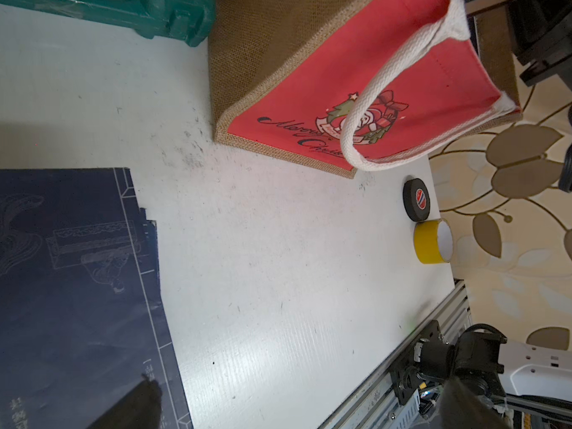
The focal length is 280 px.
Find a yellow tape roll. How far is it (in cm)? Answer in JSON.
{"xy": [433, 232], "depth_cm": 57.7}
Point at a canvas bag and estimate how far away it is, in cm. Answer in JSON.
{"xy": [328, 60], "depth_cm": 22.3}
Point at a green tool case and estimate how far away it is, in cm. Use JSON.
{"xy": [160, 9], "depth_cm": 25.1}
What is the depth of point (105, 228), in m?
0.176
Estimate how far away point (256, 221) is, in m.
0.347
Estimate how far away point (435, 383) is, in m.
0.530
